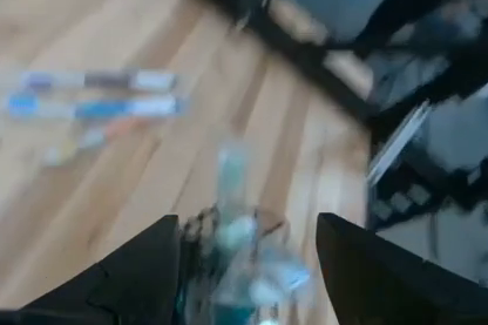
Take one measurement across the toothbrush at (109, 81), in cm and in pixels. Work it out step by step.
Actual size ≈ 17.2 cm
Opposite edges: (21, 81), (176, 81)
Size in pixels = 176 - 21 = 155 px
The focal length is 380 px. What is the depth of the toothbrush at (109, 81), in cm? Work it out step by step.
Depth = focal length × actual size / size in pixels = 380 × 17.2 / 155 = 42.2 cm
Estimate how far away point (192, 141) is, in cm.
44.6
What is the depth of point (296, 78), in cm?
64.3
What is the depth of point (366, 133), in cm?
69.5
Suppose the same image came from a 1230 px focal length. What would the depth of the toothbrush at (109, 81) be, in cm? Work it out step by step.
Depth = focal length × actual size / size in pixels = 1230 × 17.2 / 155 = 136.5 cm
